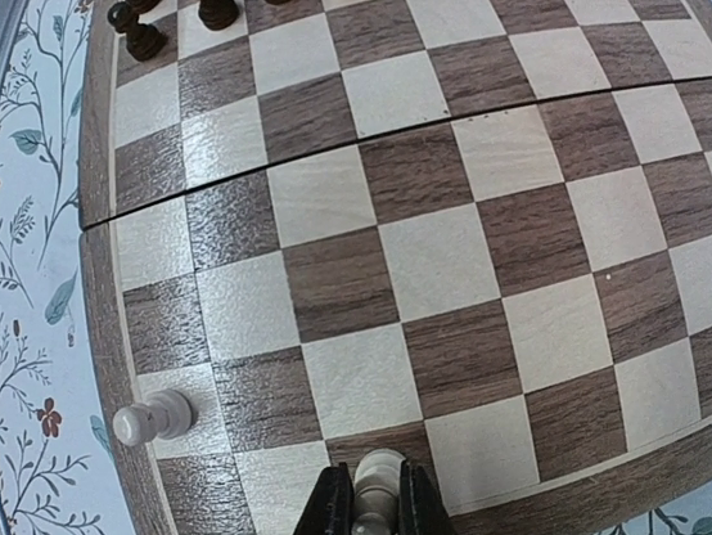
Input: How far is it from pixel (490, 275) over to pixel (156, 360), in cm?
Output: 11.1 cm.
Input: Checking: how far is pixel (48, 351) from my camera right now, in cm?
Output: 17.0 cm.
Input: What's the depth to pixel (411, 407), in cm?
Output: 12.3 cm.
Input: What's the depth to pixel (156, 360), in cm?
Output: 13.5 cm.
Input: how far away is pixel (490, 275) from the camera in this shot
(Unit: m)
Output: 0.125 m.
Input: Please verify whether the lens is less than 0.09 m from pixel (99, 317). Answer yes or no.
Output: No.
